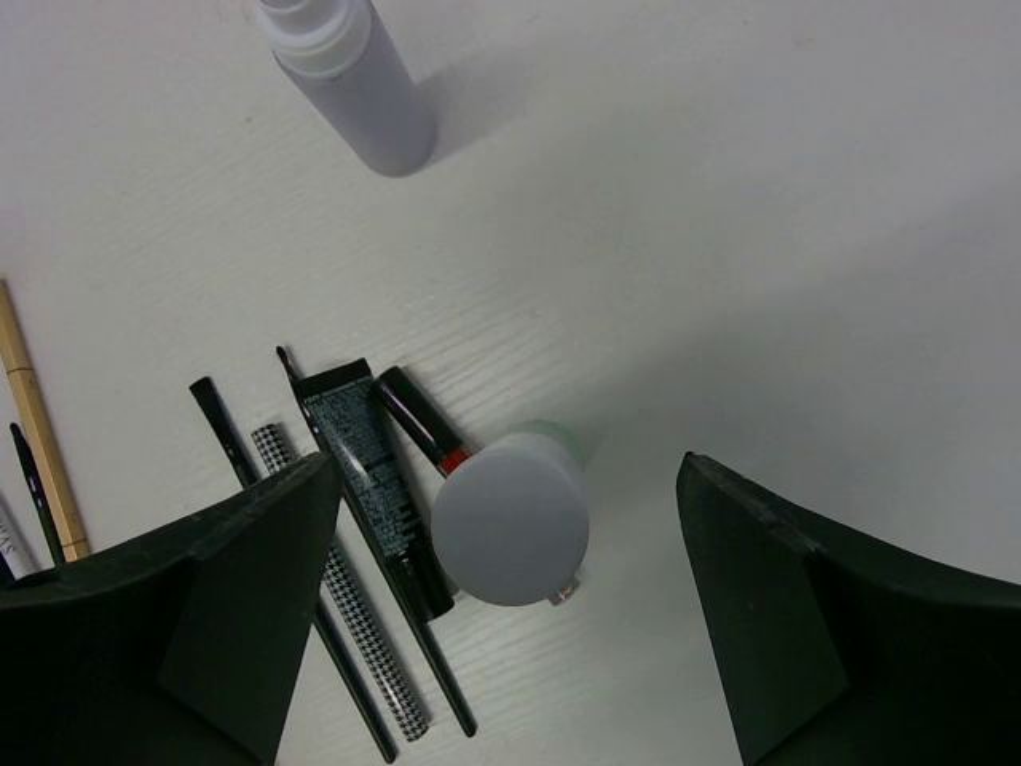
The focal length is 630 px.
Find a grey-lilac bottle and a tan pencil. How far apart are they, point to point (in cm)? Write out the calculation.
Grey-lilac bottle: at (353, 86), depth ≈ 17.8 cm
Tan pencil: at (40, 431), depth ≈ 24.8 cm
Offset across the image ≈ 17.6 cm
Depth offset = 24.8 - 17.8 = 7.0 cm
Total distance = √(offset across the image² + depth offset²) = √(17.6² + 7.0²) = 18.9 cm
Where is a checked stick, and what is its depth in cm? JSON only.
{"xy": [342, 597], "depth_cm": 23.2}
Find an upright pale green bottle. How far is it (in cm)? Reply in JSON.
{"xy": [511, 521], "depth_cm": 11.4}
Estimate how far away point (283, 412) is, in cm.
24.1
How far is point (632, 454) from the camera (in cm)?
22.6
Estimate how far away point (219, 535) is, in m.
0.093
